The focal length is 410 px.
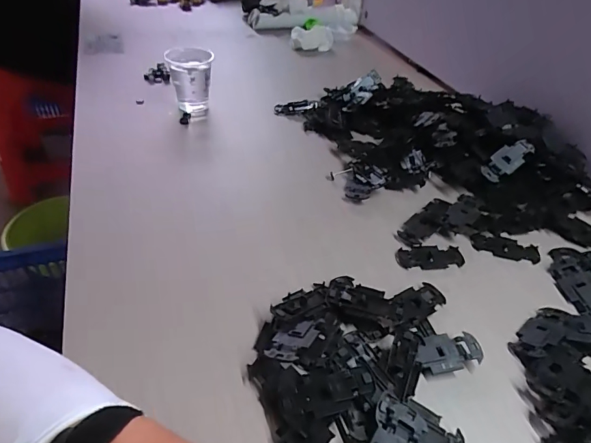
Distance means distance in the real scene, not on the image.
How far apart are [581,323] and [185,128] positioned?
0.499 meters

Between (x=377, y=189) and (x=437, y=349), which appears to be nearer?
(x=437, y=349)

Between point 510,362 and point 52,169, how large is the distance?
153.8cm

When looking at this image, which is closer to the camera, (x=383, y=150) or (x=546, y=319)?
(x=546, y=319)

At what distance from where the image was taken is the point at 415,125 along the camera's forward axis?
54.1 cm

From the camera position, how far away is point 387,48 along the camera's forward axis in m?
0.797

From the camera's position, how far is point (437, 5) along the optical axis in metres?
1.040

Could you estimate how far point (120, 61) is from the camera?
0.710 m

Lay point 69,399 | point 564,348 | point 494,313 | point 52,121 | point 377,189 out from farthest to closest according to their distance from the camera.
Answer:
1. point 52,121
2. point 377,189
3. point 494,313
4. point 564,348
5. point 69,399

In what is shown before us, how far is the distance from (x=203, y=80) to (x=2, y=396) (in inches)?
18.75

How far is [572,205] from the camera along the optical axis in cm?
47.1

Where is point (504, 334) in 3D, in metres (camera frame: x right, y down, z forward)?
(0.177, 0.096, 0.348)

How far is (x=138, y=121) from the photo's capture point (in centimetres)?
61.9

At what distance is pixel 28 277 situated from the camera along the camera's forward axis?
0.848 m

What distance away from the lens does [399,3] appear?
3.138ft

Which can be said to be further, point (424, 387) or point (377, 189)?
point (377, 189)

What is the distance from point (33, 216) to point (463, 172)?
1.258 metres

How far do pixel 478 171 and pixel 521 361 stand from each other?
0.791ft

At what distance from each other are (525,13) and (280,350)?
1.284 m

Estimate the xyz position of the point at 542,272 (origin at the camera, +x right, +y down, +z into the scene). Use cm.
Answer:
(24.4, 5.1, 40.6)

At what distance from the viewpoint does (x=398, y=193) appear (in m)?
0.482

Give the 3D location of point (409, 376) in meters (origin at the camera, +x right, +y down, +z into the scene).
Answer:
(0.083, 0.113, 0.299)

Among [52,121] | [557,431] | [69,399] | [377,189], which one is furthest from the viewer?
[52,121]
